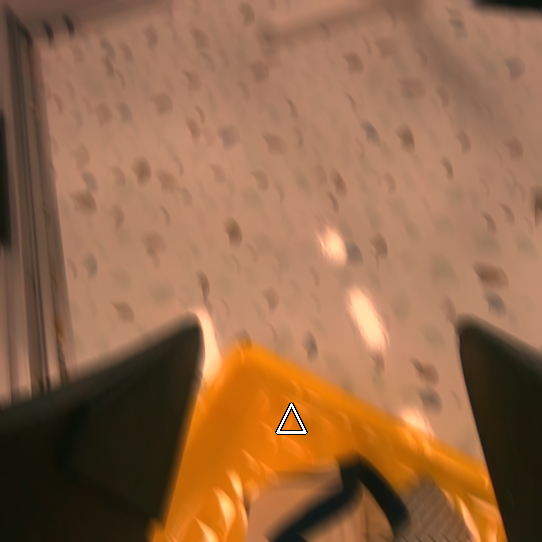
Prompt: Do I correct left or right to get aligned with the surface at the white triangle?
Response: left

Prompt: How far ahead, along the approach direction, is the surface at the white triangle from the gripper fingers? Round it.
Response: 6 cm

